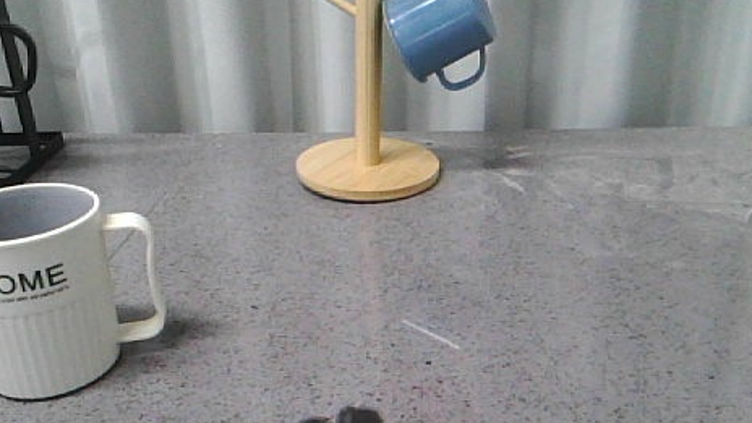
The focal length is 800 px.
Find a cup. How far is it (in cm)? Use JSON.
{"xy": [20, 245], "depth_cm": 38.7}
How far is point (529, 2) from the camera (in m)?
0.777
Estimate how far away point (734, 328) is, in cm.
46.2
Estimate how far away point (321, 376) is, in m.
0.438
